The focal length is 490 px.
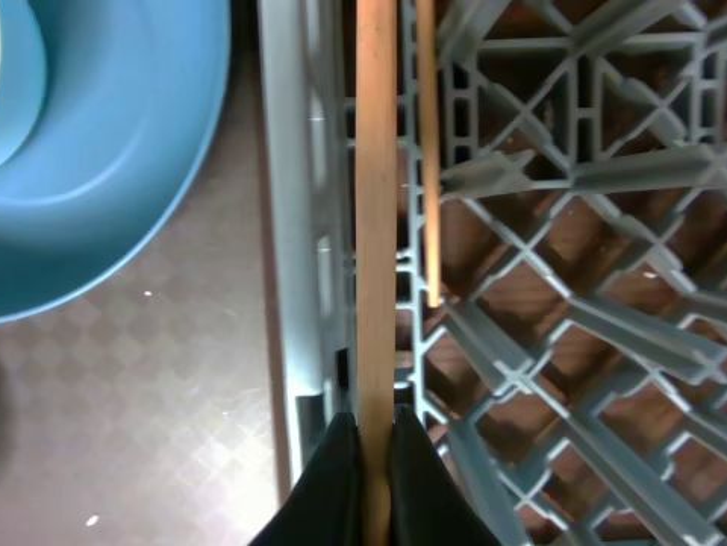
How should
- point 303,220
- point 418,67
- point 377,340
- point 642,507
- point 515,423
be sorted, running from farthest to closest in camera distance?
point 515,423, point 418,67, point 642,507, point 303,220, point 377,340

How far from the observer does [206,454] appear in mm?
230

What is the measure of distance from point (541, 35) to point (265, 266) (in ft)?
0.498

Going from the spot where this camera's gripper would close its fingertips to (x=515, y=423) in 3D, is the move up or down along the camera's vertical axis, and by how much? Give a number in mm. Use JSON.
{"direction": "down", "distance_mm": 36}

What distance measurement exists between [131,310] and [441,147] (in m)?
0.155

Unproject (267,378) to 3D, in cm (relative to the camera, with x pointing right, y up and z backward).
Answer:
(-4.4, -4.8, -22.6)

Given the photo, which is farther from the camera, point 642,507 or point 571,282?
point 571,282

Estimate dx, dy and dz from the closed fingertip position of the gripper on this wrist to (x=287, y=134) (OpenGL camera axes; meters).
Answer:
(-0.018, 0.068, -0.023)

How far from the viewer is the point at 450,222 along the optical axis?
0.709ft

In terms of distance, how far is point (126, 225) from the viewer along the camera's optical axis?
7.67 inches

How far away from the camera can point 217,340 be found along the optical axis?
22.4cm

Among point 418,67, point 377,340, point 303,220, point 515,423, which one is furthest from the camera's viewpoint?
point 515,423

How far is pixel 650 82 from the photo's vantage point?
0.681ft

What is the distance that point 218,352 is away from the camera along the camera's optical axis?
22.4cm

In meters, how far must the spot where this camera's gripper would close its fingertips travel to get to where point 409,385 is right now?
0.123

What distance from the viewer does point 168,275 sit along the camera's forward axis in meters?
0.220

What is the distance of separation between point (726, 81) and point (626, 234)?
73mm

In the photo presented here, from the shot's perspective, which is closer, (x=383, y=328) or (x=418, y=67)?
(x=383, y=328)

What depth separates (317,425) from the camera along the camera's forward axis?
0.418 ft

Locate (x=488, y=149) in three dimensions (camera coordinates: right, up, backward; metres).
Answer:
(0.051, 0.050, -0.200)

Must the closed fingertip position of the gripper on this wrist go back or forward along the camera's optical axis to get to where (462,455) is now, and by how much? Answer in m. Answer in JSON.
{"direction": "forward", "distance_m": 0.093}

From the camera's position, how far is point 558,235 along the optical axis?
8.62 inches

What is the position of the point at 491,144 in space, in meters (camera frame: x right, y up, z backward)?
(0.052, 0.052, -0.200)

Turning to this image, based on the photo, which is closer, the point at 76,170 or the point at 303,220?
the point at 303,220

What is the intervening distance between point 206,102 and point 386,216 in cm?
11.3

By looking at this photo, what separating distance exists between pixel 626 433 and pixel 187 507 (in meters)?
0.210

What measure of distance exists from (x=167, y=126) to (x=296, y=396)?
0.135 meters
